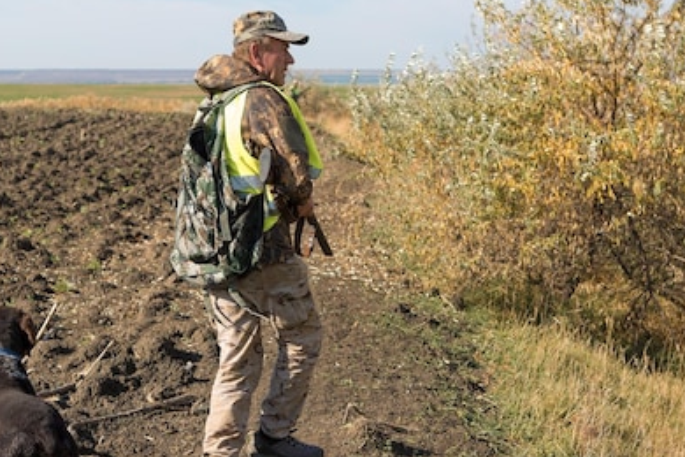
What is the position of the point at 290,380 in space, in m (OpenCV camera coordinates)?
(-0.26, 0.77, 4.61)

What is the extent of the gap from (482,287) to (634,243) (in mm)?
1470

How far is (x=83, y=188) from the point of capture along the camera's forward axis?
14018 millimetres

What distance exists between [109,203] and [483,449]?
8.68m

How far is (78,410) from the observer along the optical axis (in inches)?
234

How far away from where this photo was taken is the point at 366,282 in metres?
9.30

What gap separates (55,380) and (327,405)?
2127 mm

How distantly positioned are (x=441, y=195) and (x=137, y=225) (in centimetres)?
458

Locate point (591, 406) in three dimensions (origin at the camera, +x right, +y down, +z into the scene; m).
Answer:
(1.72, 1.24, 6.49)

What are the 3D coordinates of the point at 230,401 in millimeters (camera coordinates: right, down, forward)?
(-544, 846, 4417)

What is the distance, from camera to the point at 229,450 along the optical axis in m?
4.46

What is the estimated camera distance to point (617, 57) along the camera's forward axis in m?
7.90

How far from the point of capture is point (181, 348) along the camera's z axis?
715cm

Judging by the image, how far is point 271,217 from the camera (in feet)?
14.0

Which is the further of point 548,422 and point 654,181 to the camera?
point 654,181

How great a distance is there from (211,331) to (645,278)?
13.5ft

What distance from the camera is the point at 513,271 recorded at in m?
8.89

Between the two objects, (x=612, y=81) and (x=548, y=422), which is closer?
(x=548, y=422)

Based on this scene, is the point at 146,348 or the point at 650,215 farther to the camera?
the point at 650,215

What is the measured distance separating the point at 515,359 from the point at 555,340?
2.21 feet

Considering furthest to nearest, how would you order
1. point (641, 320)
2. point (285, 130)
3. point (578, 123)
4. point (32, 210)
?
point (32, 210) > point (641, 320) > point (578, 123) > point (285, 130)

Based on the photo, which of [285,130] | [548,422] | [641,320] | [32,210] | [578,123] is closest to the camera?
[285,130]

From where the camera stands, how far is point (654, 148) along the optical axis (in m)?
7.23
